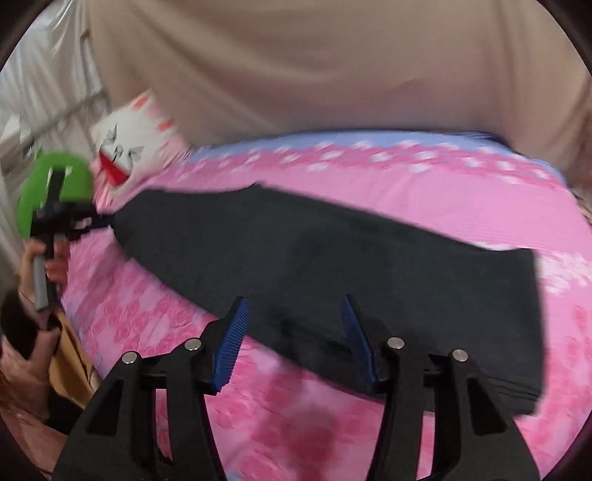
The range from the camera to the spot at <159, 132> is 66.1 cm.
Along the camera's viewing axis, the spot at <210, 371> is 6.6 cm out.
Of the spot at <203, 355> and the spot at <348, 404>, the one in front from the camera's view is the spot at <203, 355>.
The image puts the spot at <435, 188> at a depth of 31.5 cm.
Out of the spot at <332, 148> and the spot at <236, 434>, the one further from the camera is the spot at <332, 148>.
Taking depth into account, the spot at <159, 132> and the spot at <210, 371> are 87.4 cm apart.
The segment joining the spot at <332, 148> and the spot at <348, 404> has a length of 49.3 cm.
